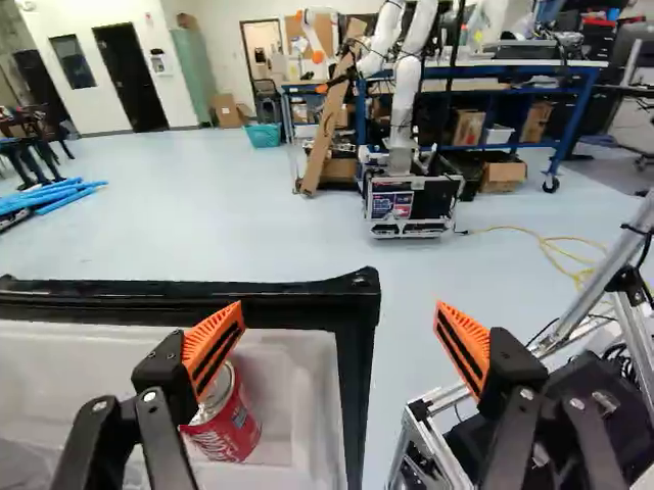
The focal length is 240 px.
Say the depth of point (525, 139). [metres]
About 2.07 m
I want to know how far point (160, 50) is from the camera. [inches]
About 182 in
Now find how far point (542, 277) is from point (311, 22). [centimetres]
About 489 cm
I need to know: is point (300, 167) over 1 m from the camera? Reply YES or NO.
YES
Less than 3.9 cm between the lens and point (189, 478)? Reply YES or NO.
NO
